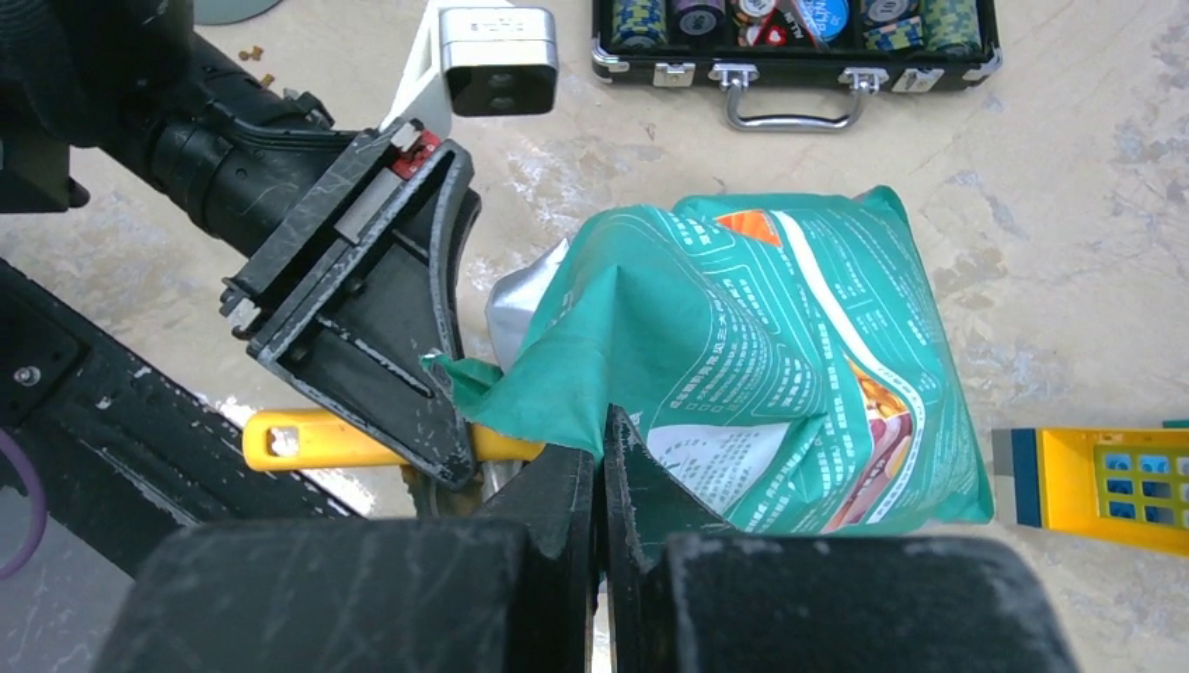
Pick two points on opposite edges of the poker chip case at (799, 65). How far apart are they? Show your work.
Real span ~ 29.6 cm
Edge pixels: (593, 65), (1000, 65)
Span in the image = 1000 - 593 = 407 px
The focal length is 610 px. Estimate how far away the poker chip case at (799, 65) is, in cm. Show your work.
Depth = focal length * real span / span in the image = 610 * 29.6 / 407 = 44.4 cm
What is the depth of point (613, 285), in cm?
14.6
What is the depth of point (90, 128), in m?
0.201
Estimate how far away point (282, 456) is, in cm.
22.2
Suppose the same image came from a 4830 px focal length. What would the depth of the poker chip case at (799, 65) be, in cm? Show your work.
Depth = focal length * real span / span in the image = 4830 * 29.6 / 407 = 351.3 cm
